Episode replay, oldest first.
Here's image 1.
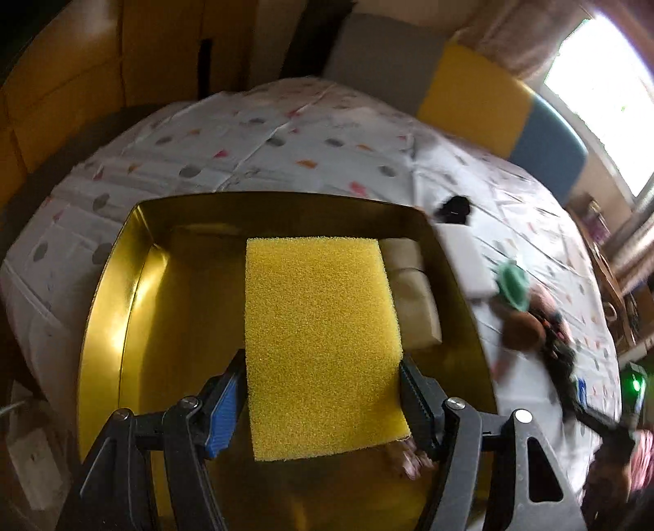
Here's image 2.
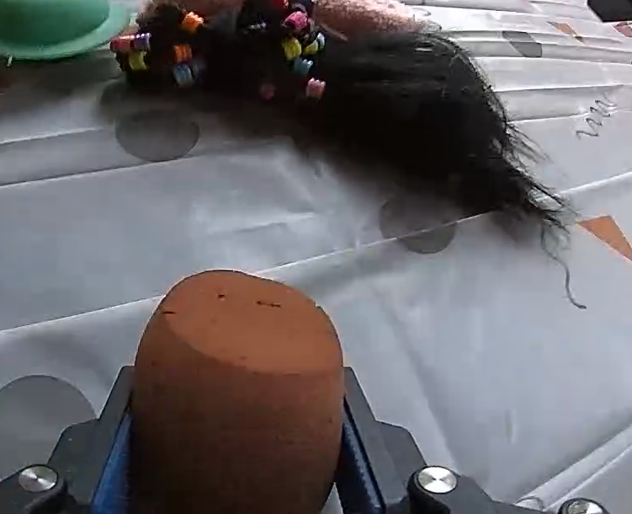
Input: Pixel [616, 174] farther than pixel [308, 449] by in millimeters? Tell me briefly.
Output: Something like 144 millimeters.
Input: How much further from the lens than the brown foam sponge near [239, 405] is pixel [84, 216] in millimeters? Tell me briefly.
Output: 67 millimeters farther.
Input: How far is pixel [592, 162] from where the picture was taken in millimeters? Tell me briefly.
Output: Around 233 millimeters.
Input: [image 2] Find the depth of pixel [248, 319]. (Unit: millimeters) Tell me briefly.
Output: Approximately 97 millimeters.
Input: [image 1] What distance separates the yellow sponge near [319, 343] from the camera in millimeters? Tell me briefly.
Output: Close to 105 millimeters.
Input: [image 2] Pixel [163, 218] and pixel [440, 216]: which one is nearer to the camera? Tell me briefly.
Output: Pixel [163, 218] is closest.
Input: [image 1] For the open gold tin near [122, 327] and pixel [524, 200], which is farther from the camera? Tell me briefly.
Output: It's pixel [524, 200].
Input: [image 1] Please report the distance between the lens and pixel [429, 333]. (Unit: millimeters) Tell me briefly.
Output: About 169 millimeters from the camera.
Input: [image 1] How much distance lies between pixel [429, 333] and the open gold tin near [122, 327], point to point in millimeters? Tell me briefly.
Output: Close to 241 millimeters.
